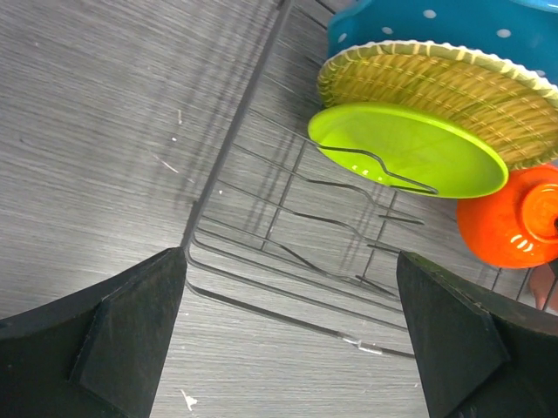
**If the image were flipped top to bottom before planning, on which side, left or right, would the lime green plate at (431, 152) appear?
A) right
B) left**
A

**Which image direction, right or left, takes a centred tool away from the orange bowl at (513, 239)?
A) right
B) left**
B

